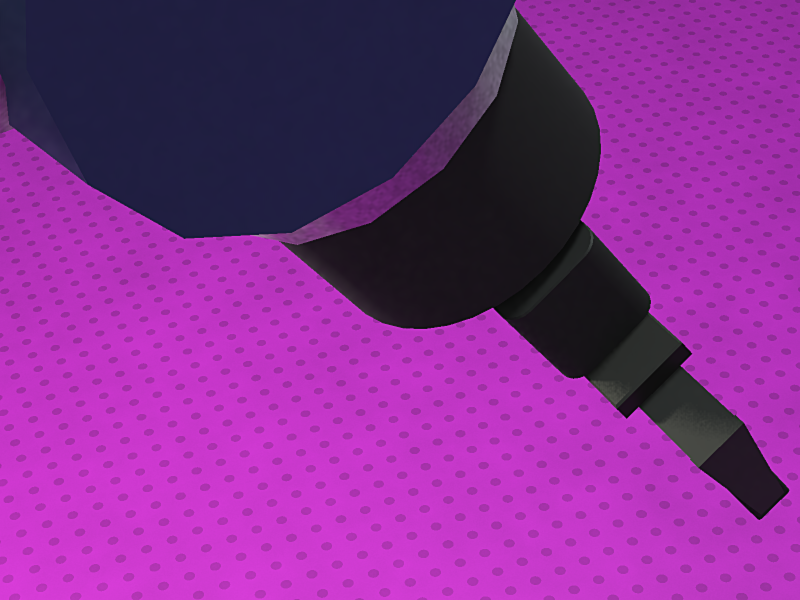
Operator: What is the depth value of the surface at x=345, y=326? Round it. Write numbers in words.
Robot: one hundred three centimetres
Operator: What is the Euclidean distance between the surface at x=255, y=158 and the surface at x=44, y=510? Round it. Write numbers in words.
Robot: seventy centimetres
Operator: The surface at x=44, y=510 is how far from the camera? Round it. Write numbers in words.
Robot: ninety-one centimetres
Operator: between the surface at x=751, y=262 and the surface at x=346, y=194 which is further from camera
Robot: the surface at x=751, y=262
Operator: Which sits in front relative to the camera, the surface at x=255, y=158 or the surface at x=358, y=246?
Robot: the surface at x=255, y=158
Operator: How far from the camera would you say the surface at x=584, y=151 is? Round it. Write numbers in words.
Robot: thirty-two centimetres
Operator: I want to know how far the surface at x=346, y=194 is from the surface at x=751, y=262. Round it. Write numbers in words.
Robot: eighty-three centimetres
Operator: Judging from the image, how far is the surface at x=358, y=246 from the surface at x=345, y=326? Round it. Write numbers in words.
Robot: seventy-two centimetres
